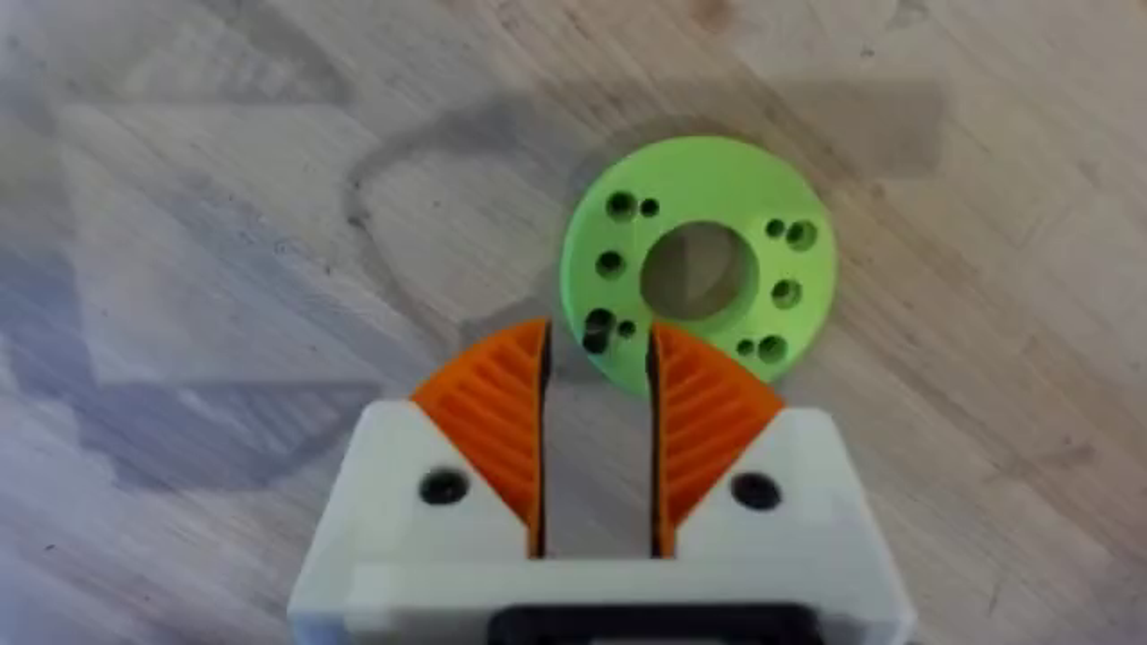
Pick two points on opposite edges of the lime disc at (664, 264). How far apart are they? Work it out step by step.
Physical span ≈ 8.6 cm
Edges: (560, 273), (835, 250)
Apparent span = √((835 - 560)² + (273 - 250)²) = 276 px
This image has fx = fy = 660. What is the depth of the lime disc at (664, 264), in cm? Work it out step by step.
Distance from the camera = focal length × physical span / apparent span = 660 × 8.6 / 276 = 20.6 cm
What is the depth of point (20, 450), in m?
0.242
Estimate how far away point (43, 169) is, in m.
0.217
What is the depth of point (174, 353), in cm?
23.3
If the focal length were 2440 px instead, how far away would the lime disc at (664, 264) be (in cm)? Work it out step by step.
Distance from the camera = focal length × physical span / apparent span = 2440 × 8.6 / 276 = 76.0 cm
